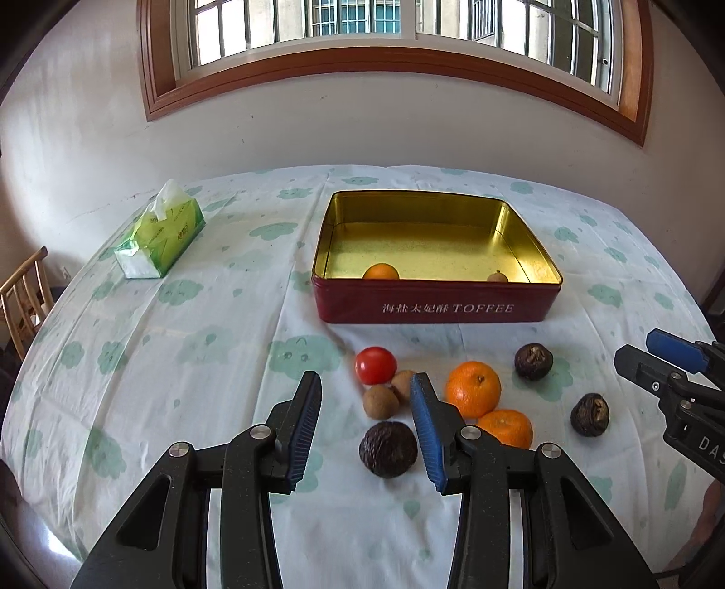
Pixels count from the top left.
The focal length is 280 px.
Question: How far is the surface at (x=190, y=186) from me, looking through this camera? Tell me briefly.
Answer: From the viewpoint of this photo, the surface at (x=190, y=186) is 54.4 centimeters away.

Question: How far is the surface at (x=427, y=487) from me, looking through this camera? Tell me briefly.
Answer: From the viewpoint of this photo, the surface at (x=427, y=487) is 15.3 centimeters away.

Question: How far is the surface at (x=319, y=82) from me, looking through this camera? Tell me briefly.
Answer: From the viewpoint of this photo, the surface at (x=319, y=82) is 50.2 centimeters away.

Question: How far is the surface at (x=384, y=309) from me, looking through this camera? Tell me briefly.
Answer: From the viewpoint of this photo, the surface at (x=384, y=309) is 23.6 centimeters away.

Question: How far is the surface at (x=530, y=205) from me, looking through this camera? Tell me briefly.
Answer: From the viewpoint of this photo, the surface at (x=530, y=205) is 44.2 centimeters away.

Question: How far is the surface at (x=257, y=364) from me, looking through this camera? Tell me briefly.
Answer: From the viewpoint of this photo, the surface at (x=257, y=364) is 22.1 centimeters away.

